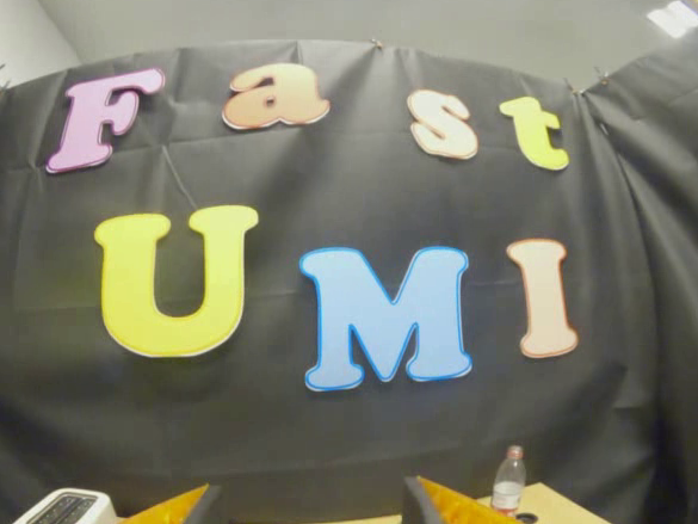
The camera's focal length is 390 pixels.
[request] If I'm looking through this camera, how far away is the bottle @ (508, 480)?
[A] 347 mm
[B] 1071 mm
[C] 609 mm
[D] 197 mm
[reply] C
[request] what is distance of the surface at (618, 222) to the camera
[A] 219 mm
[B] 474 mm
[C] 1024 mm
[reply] C
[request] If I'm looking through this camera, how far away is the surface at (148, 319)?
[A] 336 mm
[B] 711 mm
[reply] B
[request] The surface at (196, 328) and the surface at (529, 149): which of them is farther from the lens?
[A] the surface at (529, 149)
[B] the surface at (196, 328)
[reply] A
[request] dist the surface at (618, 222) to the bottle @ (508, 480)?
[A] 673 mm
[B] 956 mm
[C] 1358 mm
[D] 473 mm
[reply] B
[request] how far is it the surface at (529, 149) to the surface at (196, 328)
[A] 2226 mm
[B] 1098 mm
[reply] B
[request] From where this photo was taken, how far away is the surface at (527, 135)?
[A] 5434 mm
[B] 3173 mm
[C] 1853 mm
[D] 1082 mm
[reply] D
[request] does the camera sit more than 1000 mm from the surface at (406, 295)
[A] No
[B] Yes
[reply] A
